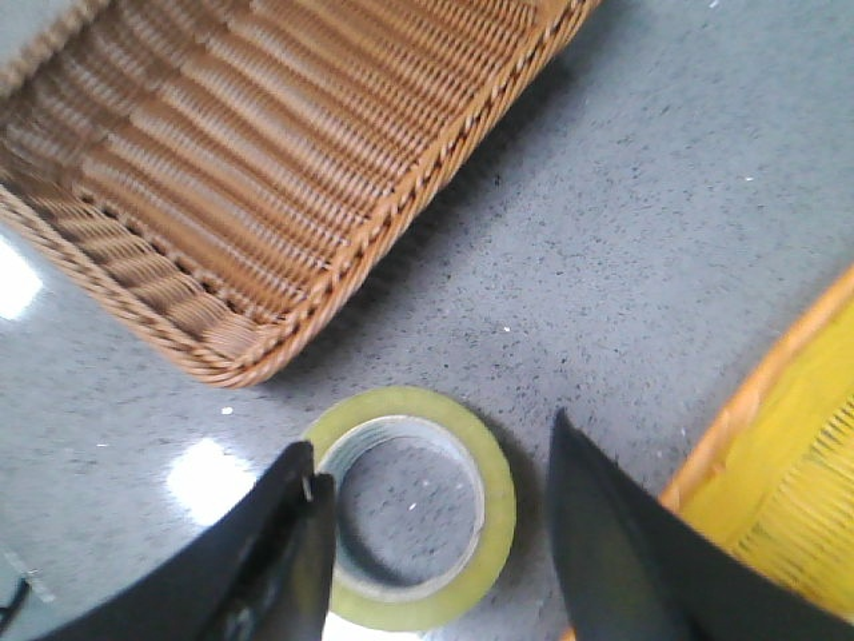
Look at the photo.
end effector lateral offset to the tape - Left 3 cm
the brown basket near (215, 160) lateral offset from jaws - Left 13 cm
the brown basket near (215, 160) offset above or below gripper aim (wrist camera) - Up 1 cm
